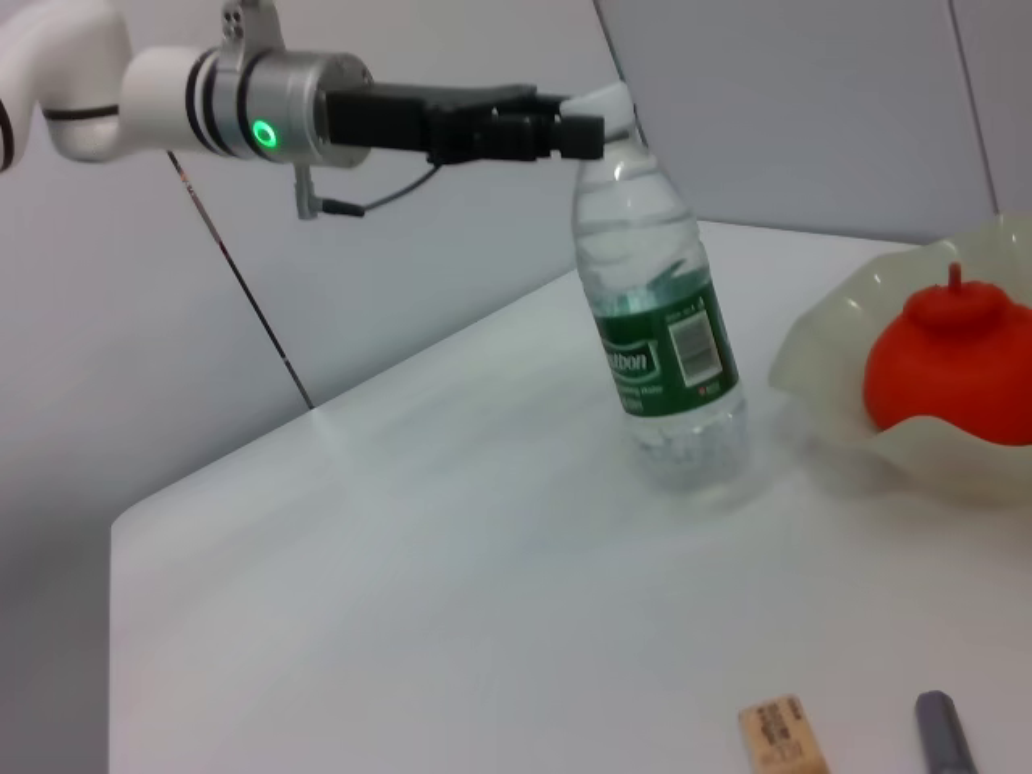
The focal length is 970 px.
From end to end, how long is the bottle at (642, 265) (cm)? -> 20.0
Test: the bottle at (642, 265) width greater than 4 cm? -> Yep.
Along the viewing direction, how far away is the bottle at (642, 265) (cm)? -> 45.1
